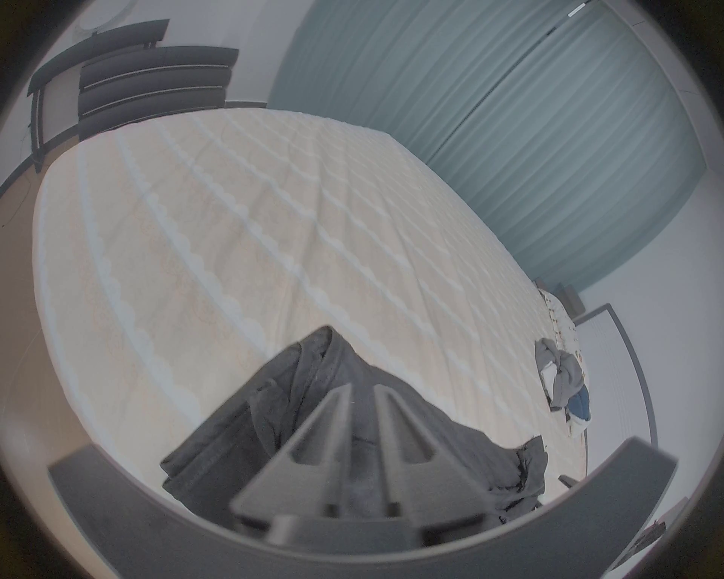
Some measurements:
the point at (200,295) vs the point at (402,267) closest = point at (200,295)
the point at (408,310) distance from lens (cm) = 26
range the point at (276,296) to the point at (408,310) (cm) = 17
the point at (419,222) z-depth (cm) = 43
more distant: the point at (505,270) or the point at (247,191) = point at (505,270)
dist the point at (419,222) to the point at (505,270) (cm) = 57
